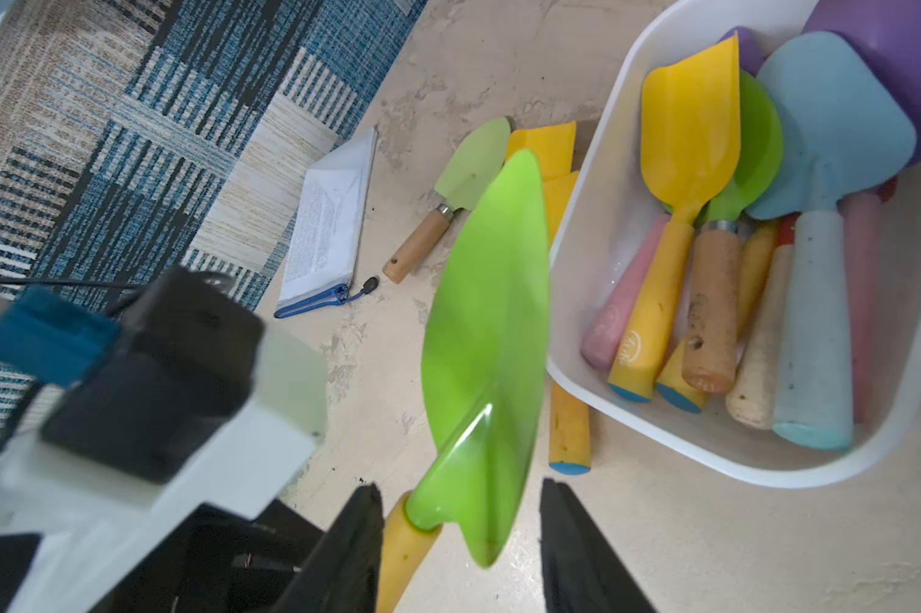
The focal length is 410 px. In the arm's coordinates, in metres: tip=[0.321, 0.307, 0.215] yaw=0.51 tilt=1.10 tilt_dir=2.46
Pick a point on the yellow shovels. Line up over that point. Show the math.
Yellow shovels: at (545, 144)
Going straight down, the gripper lands at: (665, 518)
Gap right in the image ≈ -0.030 m
Gap up in the image ≈ 0.262 m
Image right, in the arm's axes = (cos(yaw), sin(yaw)) = (cos(0.51), sin(0.51)) = (0.873, 0.488)
Image up, in the arm's axes = (-sin(yaw), cos(yaw)) = (-0.488, 0.873)
Move = gap right × image right + gap up × image up = -0.030 × (0.873, 0.488) + 0.262 × (-0.488, 0.873) = (-0.154, 0.214) m
New position = tip + move = (0.321, 0.307) + (-0.154, 0.214) = (0.167, 0.521) m
Distance to move = √((-0.154)² + 0.214²) = 0.264 m
Lined up before the move (within 0.02 m)? 0.264 ≥ 0.02, so no
